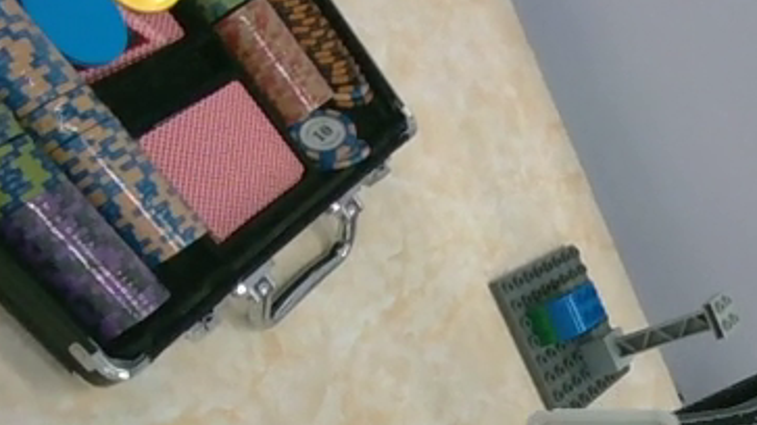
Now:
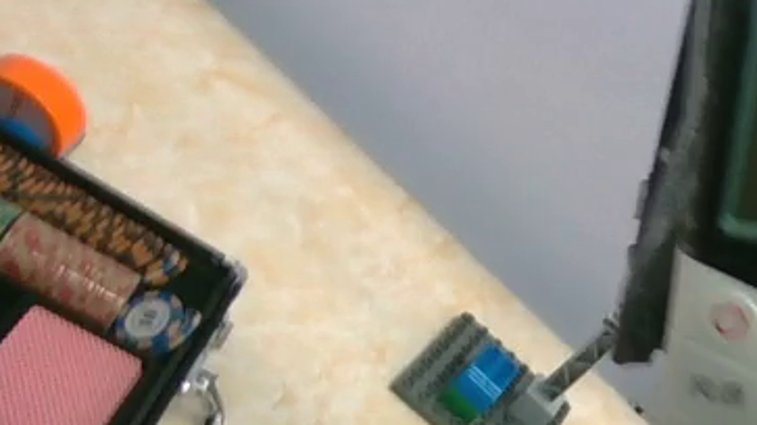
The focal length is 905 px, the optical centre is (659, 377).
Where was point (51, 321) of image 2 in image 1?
[244, 100]
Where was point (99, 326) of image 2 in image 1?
[281, 121]
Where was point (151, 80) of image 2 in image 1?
out of view
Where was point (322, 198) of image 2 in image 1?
[490, 89]
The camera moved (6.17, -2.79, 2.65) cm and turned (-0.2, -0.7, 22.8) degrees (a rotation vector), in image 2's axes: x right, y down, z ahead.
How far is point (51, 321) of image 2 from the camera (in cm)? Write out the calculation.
Match in image 1: (244, 100)
Lens distortion: too large to triangulate
Estimated depth ≈ 50.6 cm
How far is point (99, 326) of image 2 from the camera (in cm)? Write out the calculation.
Match in image 1: (281, 121)
Lens distortion: small
Without the rotation = (281, 121) rotated by (0.2, 0.7, -22.8) degrees = (224, 283)
Shift in x = 224 - 99 = 125 px
Pixels from centre = 224 - 659 = -435 px
Depth = (focal length * move right - pixels from centre * move ahead) / shift = (905 * 6.17 - (-435) * 2.65) / 125 = (5583.85 - (-1152.75)) / 125 = 6736.6 / 125 = 53.9 cm
